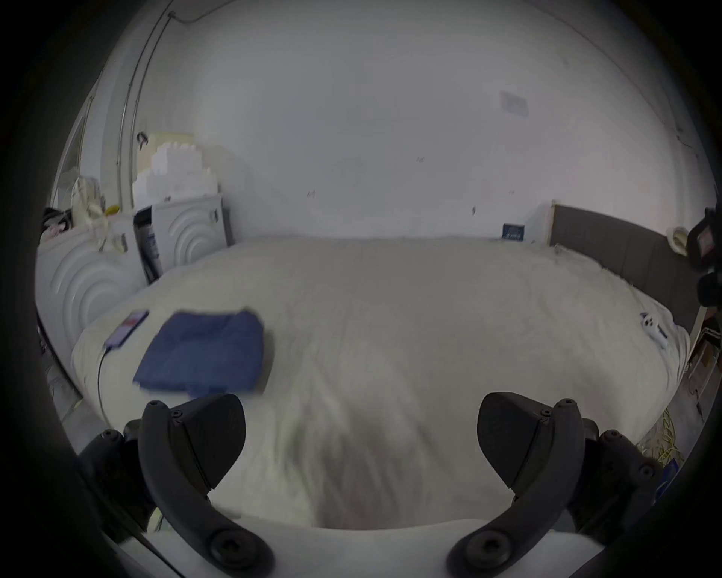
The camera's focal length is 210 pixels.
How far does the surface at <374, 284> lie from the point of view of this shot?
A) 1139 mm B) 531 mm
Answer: B
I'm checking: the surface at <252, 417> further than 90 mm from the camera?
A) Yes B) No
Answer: A
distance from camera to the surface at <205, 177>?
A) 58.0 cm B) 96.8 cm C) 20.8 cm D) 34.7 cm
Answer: B
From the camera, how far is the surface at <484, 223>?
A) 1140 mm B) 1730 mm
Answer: A
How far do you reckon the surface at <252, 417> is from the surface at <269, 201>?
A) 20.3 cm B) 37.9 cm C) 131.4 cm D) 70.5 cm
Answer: C
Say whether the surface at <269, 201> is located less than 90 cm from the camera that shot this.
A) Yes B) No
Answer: B
